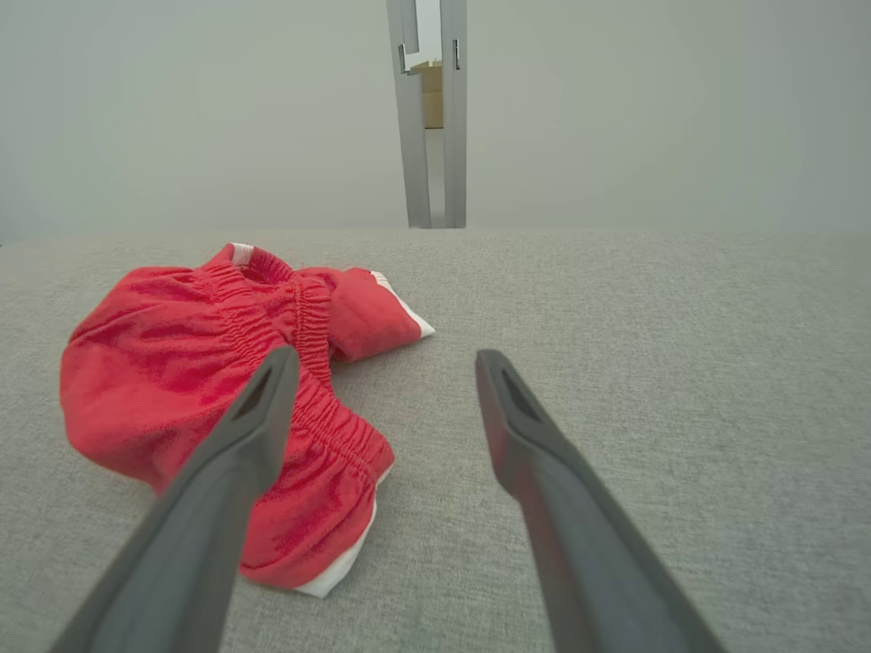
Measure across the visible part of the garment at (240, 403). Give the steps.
Physical size ≈ 13.6 cm
Edge pixels: (64, 350), (392, 450)
Size in the image = √((392 − 64)² + (450 − 350)²) = 343 px
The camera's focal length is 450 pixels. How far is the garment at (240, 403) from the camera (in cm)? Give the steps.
Distance from the camera = focal length × physical size / size in the image = 450 × 13.6 / 343 = 17.8 cm
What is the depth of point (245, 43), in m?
0.642
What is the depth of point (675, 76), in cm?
53.8
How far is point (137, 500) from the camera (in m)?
0.205
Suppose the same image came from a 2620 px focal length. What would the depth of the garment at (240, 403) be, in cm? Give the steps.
Distance from the camera = focal length × physical size / size in the image = 2620 × 13.6 / 343 = 103.9 cm
